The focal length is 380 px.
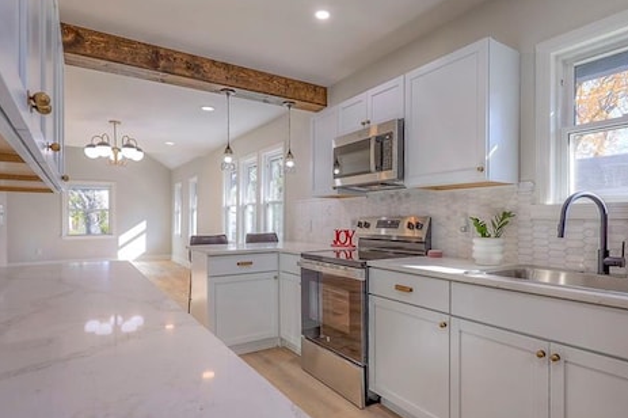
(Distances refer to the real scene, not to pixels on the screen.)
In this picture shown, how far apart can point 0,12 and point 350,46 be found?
2.91 metres

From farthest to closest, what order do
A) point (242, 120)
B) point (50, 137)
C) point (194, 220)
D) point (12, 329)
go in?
point (194, 220) → point (242, 120) → point (50, 137) → point (12, 329)

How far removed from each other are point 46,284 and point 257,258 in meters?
1.72

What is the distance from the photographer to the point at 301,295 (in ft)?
9.71

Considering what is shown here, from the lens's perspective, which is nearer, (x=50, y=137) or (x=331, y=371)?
(x=50, y=137)

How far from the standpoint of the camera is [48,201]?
8.87 m

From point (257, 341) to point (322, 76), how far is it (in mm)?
2557

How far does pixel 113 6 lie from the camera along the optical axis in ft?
8.66

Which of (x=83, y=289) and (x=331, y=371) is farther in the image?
(x=331, y=371)

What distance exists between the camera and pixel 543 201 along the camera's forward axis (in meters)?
2.02

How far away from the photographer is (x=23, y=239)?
866 cm

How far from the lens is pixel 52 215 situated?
895 centimetres

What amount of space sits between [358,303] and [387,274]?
11.6 inches

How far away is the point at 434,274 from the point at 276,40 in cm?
222

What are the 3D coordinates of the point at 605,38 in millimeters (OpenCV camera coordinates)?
(1466, -853, 1820)

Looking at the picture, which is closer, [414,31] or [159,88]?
[414,31]

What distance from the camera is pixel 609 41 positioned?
183 centimetres

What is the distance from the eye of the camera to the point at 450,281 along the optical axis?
5.90 feet

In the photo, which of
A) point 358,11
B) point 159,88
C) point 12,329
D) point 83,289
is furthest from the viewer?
point 159,88

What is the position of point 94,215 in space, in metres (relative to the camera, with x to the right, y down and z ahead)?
(-5.09, 0.15, 9.48)

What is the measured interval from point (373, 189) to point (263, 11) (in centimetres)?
149

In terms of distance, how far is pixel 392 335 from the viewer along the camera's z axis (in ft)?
7.07

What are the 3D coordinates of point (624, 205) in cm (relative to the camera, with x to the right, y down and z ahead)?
(144, -2, 167)
